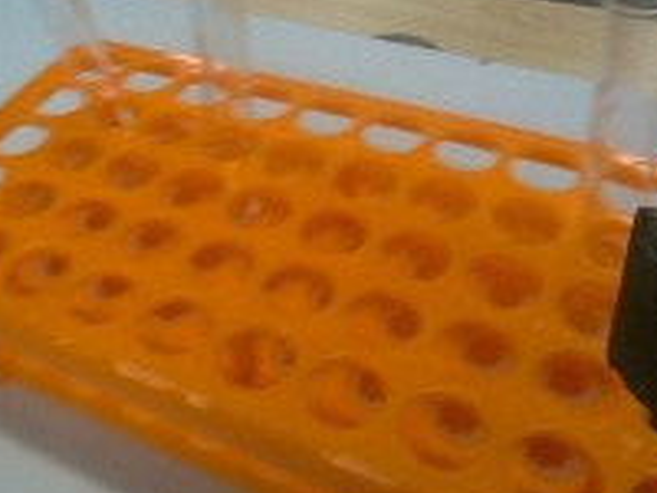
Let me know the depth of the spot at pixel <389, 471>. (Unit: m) Looking through the camera, the spot at pixel <389, 471> is about 0.148 m away.
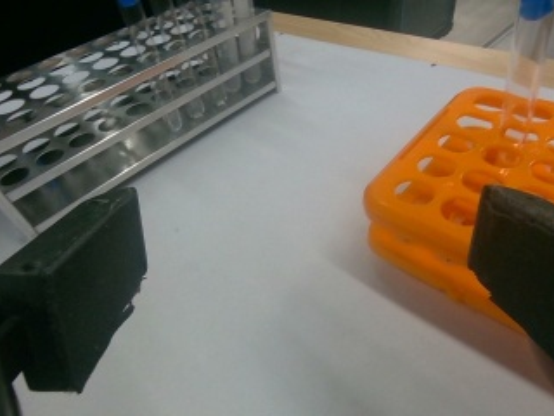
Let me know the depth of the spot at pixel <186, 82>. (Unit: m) Looking through the camera, the spot at pixel <186, 82> is about 0.293 m away.
